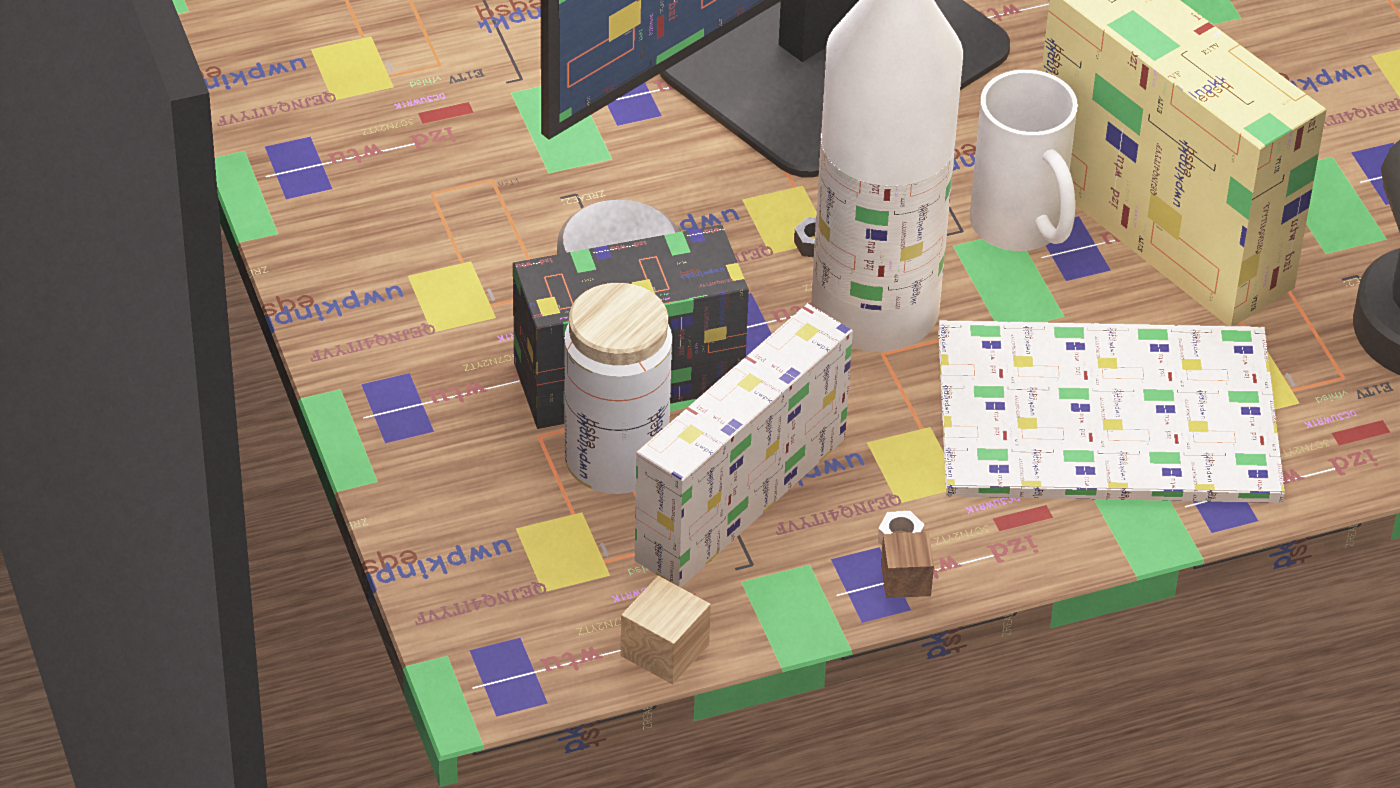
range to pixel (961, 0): 3.1 metres
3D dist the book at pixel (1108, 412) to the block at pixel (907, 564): 0.2 metres
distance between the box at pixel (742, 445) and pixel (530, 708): 0.2 metres
